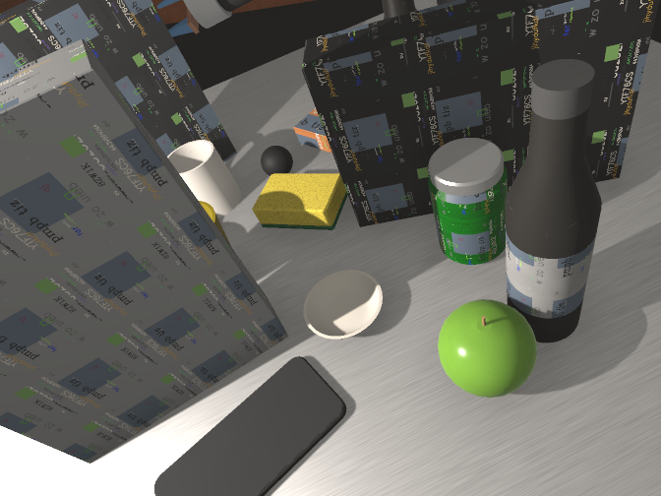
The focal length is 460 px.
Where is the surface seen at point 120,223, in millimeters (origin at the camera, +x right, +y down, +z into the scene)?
(-136, -16, 312)

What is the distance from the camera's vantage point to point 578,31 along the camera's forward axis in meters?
0.350

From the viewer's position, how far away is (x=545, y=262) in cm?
29.6

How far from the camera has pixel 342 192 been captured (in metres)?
0.554

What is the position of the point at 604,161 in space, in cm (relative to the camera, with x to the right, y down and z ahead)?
(28.0, -8.8, 44.5)

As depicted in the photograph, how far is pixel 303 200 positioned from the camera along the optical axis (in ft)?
1.760

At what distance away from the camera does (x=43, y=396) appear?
36.7 centimetres

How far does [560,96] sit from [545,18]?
16.9 cm

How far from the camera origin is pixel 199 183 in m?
0.574

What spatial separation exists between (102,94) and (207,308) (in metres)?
0.185

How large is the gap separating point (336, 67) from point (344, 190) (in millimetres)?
194

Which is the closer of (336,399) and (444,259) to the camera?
(336,399)

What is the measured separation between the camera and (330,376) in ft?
1.367

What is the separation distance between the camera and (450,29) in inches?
14.17

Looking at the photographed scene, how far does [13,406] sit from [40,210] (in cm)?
17.1

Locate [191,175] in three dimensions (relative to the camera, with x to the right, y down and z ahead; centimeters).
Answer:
(-16.5, -8.6, 56.5)

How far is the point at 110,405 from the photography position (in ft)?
1.326

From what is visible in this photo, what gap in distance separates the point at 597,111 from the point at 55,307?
1.538ft

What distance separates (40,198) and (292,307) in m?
0.255
